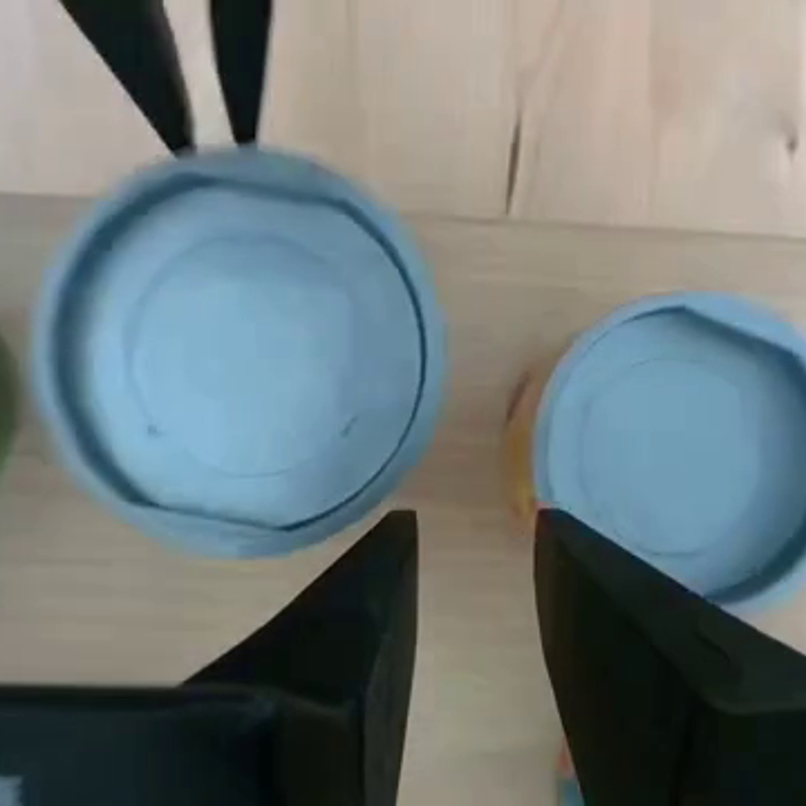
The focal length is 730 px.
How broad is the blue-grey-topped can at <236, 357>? Roughly 6.4 centimeters
